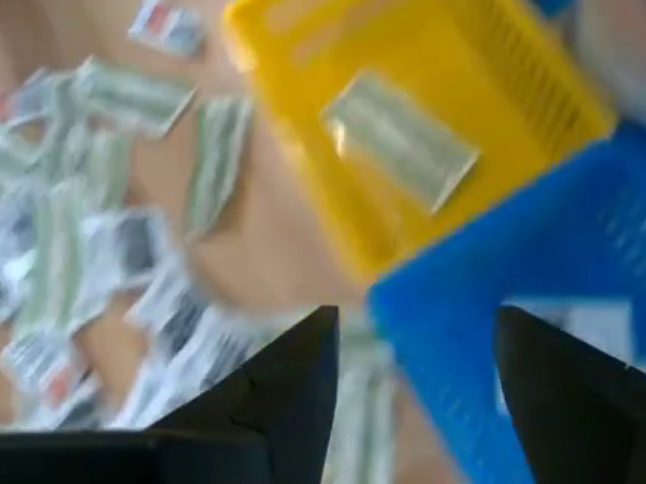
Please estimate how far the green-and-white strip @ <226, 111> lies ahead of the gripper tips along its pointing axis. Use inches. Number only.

7.7

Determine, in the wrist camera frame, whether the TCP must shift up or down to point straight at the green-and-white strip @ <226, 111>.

up

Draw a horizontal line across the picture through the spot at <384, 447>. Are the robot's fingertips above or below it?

above

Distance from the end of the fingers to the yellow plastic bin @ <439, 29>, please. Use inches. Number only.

8.0

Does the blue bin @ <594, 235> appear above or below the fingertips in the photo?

above

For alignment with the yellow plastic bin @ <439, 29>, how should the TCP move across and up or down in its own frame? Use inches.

0.9 right and 2.8 up

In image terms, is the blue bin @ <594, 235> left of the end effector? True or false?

false

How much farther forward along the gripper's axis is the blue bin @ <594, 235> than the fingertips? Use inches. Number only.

4.4

